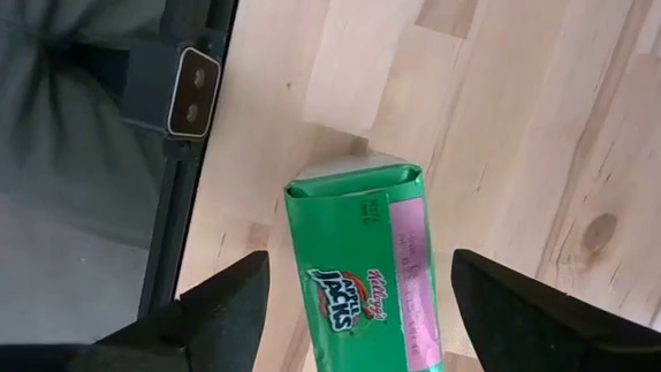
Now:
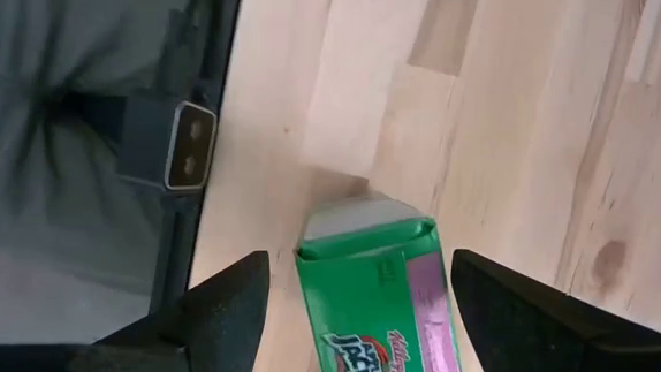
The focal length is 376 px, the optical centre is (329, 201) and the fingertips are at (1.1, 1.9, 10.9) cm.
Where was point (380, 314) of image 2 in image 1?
[361, 252]
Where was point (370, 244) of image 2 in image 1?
[357, 187]
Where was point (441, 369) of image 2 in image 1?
[417, 308]
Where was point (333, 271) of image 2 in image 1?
[319, 209]
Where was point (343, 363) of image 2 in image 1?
[324, 297]
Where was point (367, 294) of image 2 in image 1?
[351, 233]
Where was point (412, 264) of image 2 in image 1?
[396, 207]
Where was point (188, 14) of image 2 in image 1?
out of view
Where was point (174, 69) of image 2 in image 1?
[179, 12]
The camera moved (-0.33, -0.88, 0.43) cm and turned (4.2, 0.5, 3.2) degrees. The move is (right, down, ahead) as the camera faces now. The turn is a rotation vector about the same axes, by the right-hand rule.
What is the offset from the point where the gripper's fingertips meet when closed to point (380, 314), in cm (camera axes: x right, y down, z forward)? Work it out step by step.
In image 1: (361, 252)
Lens distortion: small
With the camera's turn undone = (361, 252) rotated by (-4.2, -0.5, -3.2) degrees = (362, 279)
Parallax in y = 279 − 314 = -35 px
Pixels from centre = 279 − 201 = 78 px
Depth = (focal length × move down − pixels from centre × move ahead) / parallax = (376 × (-0.88) − 78 × 0.43) / (-35) = (-330.88 − 33.54) / (-35) = -364.42 / (-35) = 10.4 cm
Right of the camera = (x − centre x) × depth / focal length = (380 − 329) × 10.4 / 376 = 1.4 cm
Down from the camera = (y − centre y) × depth / focal length = (314 − 201) × 10.4 / 376 = 3.1 cm
Offset = (right, down, depth) − fingertips = (1.4, 3.1, 10.4) − (1.1, 1.9, 10.9) = (0.3, 1.2, -0.5) cm
Between the fingers? maybe
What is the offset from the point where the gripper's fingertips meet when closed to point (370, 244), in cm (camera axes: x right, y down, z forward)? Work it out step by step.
In image 1: (357, 187)
Lens distortion: small
With the camera's turn undone = (357, 187) rotated by (-4.2, -0.5, -3.2) degrees = (354, 213)
Parallax in y = 213 − 244 = -31 px
Pixels from centre = 213 − 201 = 12 px
Depth = (focal length × move down − pixels from centre × move ahead) / parallax = (376 × (-0.88) − 12 × 0.43) / (-31) = (-330.88 − 5.16) / (-31) = -336.04 / (-31) = 10.8 cm
Right of the camera = (x − centre x) × depth / focal length = (370 − 329) × 10.8 / 376 = 1.2 cm
Down from the camera = (y − centre y) × depth / focal length = (244 − 201) × 10.8 / 376 = 1.2 cm
Offset = (right, down, depth) − fingertips = (1.2, 1.2, 10.8) − (1.1, 1.9, 10.9) = (0.1, -0.7, -0.1) cm
Between the fingers? yes
